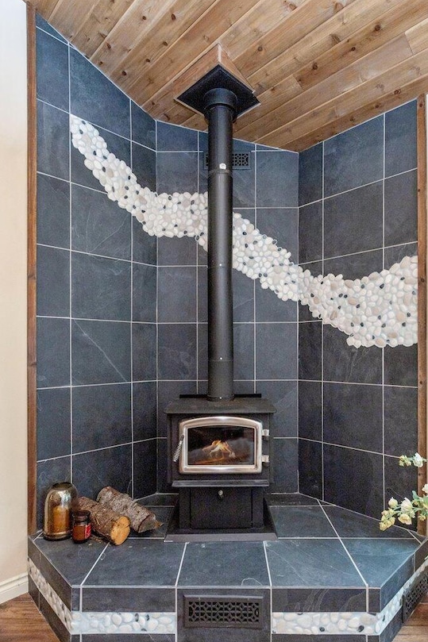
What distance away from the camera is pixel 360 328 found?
2.35 meters

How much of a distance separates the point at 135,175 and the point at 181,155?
1.21ft

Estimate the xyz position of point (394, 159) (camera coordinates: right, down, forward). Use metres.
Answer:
(1.00, -0.89, 2.22)

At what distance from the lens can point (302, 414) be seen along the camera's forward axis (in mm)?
2626

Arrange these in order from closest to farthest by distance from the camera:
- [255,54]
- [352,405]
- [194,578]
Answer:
[194,578] < [255,54] < [352,405]

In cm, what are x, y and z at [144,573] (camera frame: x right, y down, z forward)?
(-29, 106, 165)

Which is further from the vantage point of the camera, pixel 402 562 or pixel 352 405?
pixel 352 405

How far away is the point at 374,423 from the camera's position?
225 cm

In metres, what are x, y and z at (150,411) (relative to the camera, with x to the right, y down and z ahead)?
(-0.41, 0.59, 2.57)

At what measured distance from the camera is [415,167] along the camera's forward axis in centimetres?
213

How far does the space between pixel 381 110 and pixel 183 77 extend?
111 centimetres

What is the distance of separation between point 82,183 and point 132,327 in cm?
85

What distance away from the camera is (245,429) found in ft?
6.53

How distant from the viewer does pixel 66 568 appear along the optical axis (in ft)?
5.53

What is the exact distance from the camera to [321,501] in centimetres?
245

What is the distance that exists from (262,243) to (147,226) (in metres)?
0.76

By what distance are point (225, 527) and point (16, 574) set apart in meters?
1.02

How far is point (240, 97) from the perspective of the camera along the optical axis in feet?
7.42

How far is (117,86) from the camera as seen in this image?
7.91 feet

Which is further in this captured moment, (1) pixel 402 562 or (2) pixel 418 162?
(2) pixel 418 162

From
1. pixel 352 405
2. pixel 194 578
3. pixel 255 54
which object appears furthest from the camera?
pixel 352 405

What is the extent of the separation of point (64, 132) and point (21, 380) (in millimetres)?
1297

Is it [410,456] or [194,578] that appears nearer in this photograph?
[194,578]
